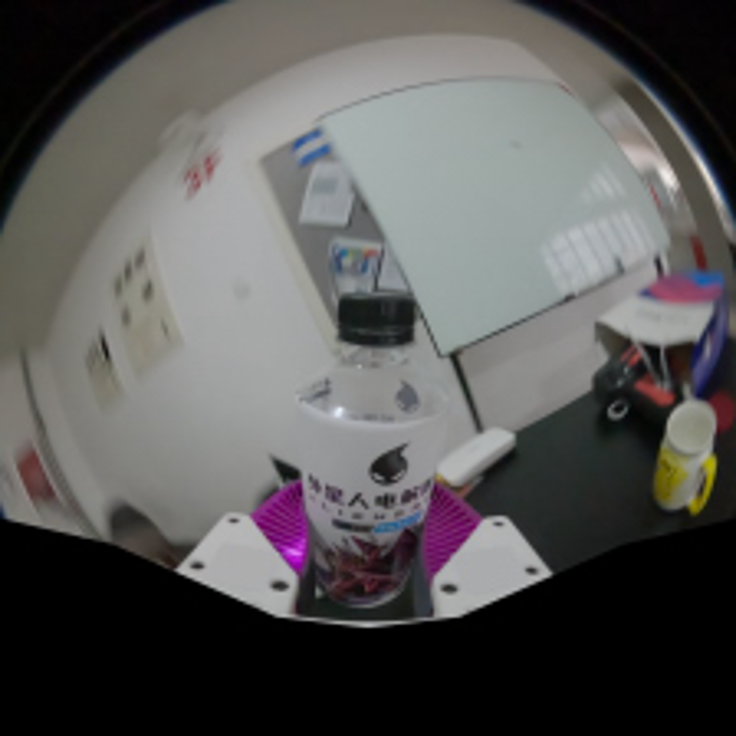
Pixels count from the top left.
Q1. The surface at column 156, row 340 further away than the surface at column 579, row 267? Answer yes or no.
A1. yes

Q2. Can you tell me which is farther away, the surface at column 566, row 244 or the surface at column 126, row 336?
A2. surface at column 126, row 336

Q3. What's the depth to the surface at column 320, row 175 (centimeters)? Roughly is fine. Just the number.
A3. 102

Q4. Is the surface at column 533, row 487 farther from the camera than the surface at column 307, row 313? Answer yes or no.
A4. no

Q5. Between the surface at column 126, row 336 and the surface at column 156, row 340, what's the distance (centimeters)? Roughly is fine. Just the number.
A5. 33

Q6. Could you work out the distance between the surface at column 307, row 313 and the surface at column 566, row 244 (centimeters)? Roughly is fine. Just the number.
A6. 101

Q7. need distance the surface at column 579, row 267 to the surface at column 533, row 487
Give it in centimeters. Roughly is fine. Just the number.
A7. 68

